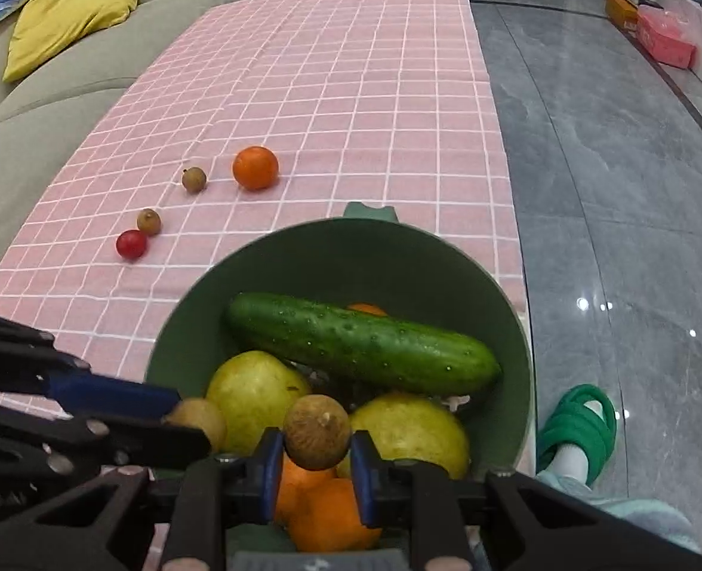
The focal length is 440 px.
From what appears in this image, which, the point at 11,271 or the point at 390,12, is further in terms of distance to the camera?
the point at 390,12

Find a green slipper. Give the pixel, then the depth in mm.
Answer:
(579,427), 553 mm

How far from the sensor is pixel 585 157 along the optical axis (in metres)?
1.026

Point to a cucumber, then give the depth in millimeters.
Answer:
[364,344], 222 millimeters

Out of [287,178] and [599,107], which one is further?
[599,107]

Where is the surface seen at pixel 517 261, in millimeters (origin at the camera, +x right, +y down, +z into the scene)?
(129, -21, 331)

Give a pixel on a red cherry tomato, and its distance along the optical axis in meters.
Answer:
(131, 243), 0.381 meters

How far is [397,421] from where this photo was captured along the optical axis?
208 millimetres

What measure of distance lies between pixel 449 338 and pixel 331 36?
24.53 inches

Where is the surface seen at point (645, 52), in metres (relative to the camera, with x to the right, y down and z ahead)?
(1.292, -1.053, 1.442)

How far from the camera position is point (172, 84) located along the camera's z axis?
64.2 centimetres

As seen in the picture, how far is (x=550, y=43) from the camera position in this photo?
4.876 ft

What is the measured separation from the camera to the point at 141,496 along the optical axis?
7.5cm

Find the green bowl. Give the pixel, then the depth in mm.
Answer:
[509, 315], 215 mm

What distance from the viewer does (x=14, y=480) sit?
0.260ft

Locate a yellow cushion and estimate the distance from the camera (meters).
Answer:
[68, 15], 0.998 meters

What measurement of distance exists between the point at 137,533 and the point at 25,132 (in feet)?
3.099

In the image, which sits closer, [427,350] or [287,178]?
[427,350]

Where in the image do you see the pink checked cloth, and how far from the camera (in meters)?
(325, 82), 0.546 meters

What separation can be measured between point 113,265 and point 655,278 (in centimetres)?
95.2

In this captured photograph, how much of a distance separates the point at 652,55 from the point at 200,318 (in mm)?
2064

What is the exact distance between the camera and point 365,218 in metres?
0.261

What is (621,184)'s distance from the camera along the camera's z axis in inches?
37.64
